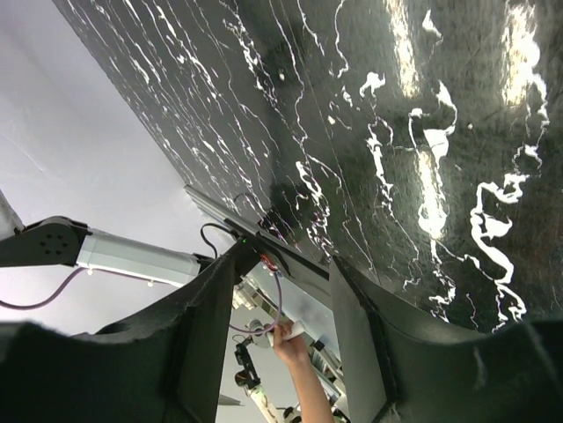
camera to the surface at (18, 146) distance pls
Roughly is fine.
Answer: 26 inches
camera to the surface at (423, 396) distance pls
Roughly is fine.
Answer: 2 inches
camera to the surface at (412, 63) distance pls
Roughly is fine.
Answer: 6 inches
